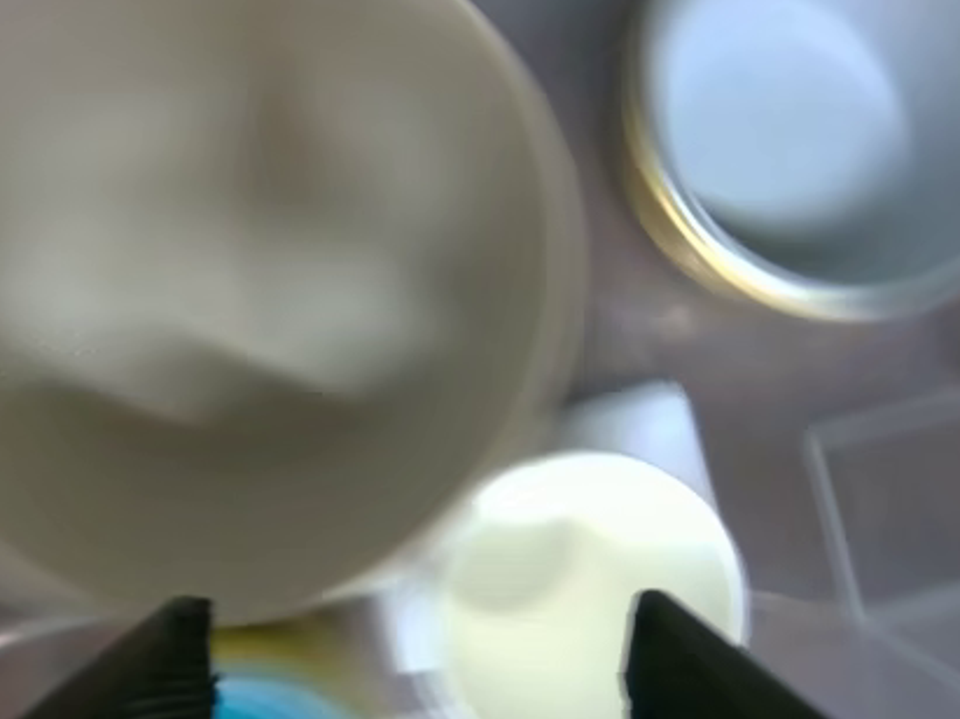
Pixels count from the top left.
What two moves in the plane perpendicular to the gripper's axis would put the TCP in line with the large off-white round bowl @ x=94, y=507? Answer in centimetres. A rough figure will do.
left: 8 cm, then down: 5 cm
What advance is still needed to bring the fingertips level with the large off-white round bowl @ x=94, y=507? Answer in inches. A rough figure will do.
4 in
